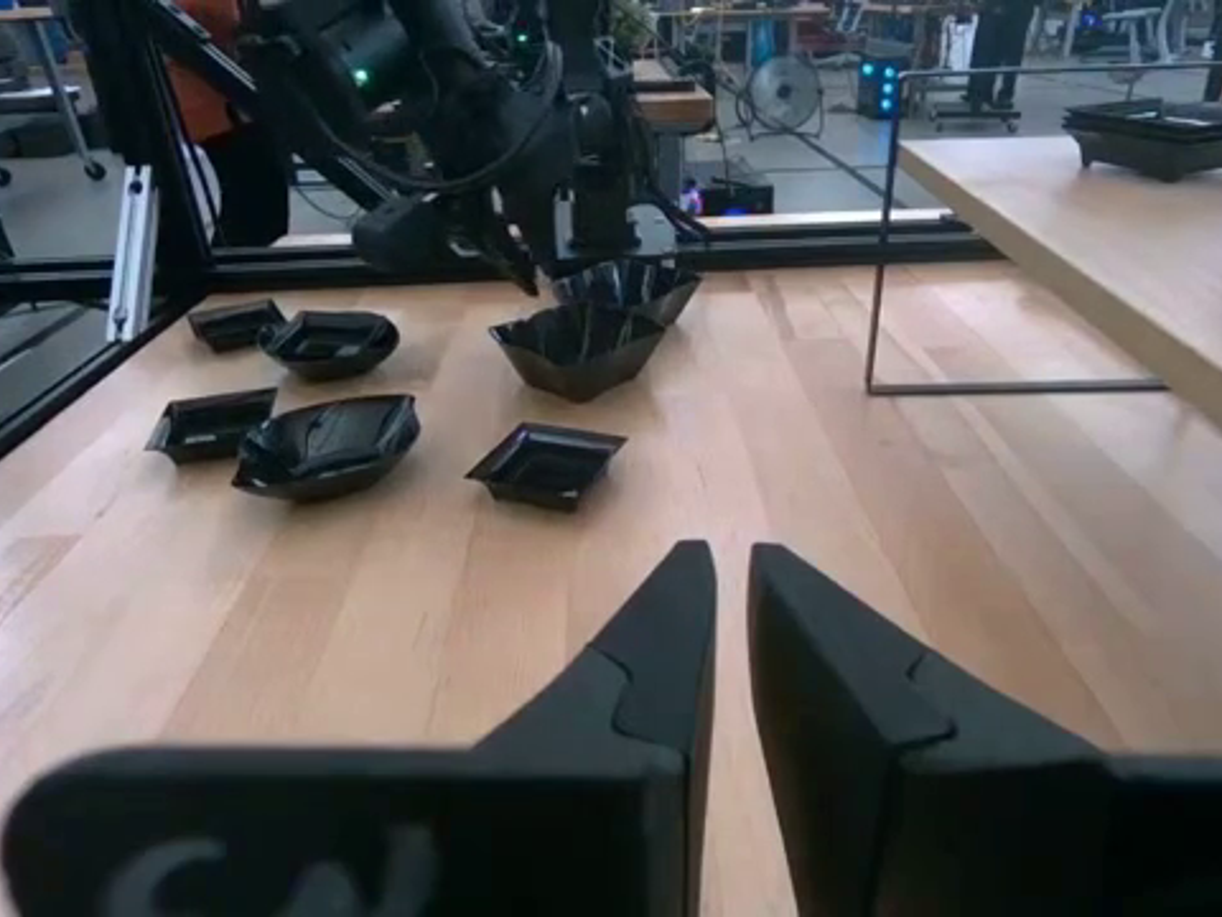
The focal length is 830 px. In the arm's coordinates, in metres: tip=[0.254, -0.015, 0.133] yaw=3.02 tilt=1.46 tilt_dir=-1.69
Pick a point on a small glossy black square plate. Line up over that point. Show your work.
Small glossy black square plate: at (543, 467)
Where the gripper would land: below the image
Error right in the image: about -0.067 m
Error up in the image: about 0.288 m
Image right, in the arm's axes = (cos(yaw), sin(yaw)) = (cos(3.02), sin(3.02)) = (-0.993, 0.121)
Image up, in the arm's axes = (-sin(yaw), cos(yaw)) = (-0.121, -0.993)
Move = error right * image right + error up * image up = -0.067 * (-0.993, 0.121) + 0.288 * (-0.121, -0.993) = (0.032, -0.294) m
Goal = tip + move = (0.254, -0.015) + (0.032, -0.294) = (0.286, -0.309) m
Length of the move = sqrt(0.032^2 + (-0.294)^2) = 0.296 m
Already lined up (within 0.02 m)? 0.296 >= 0.02, so no
